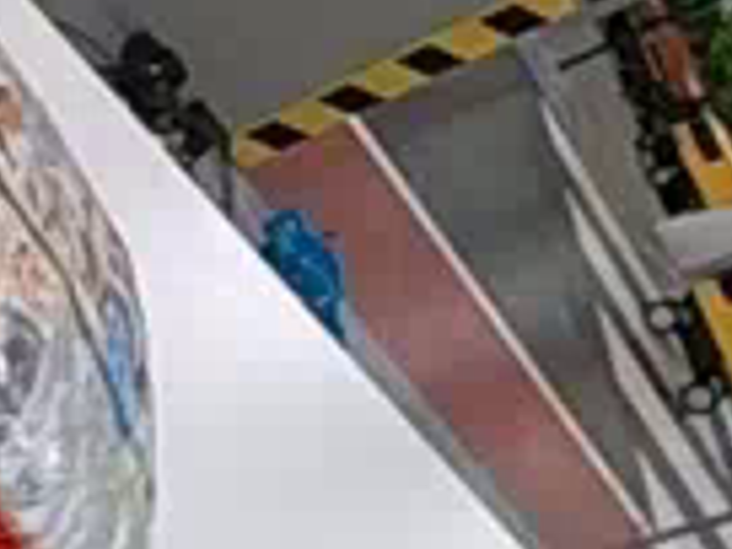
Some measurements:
what is distance between pixel (363, 185) and pixel (379, 29)
(Unit: cm) Just the number.
=> 106
Which is farther out, pixel (422, 234) or pixel (379, 29)?
=> pixel (422, 234)
Pixel (497, 255) or pixel (605, 277), which one's closer?
=> pixel (497, 255)
